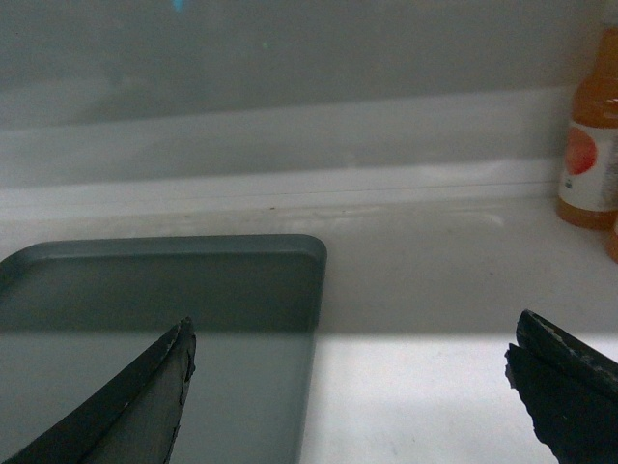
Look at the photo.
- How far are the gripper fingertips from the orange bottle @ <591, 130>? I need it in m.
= 0.345
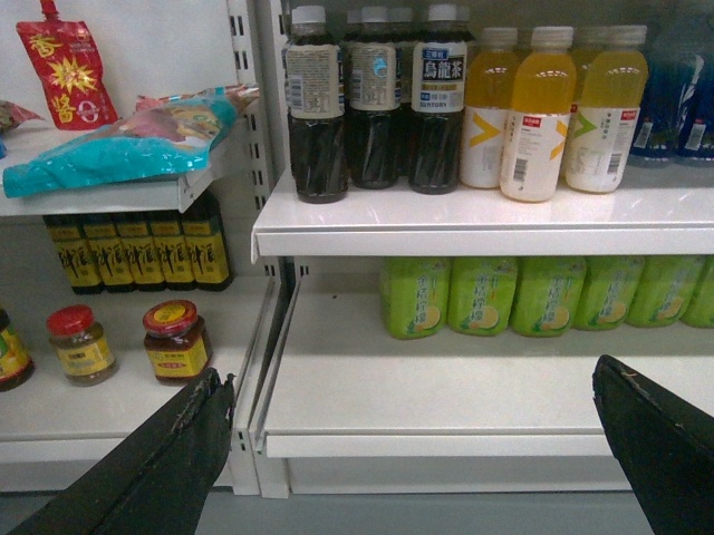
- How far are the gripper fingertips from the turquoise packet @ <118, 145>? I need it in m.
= 0.440
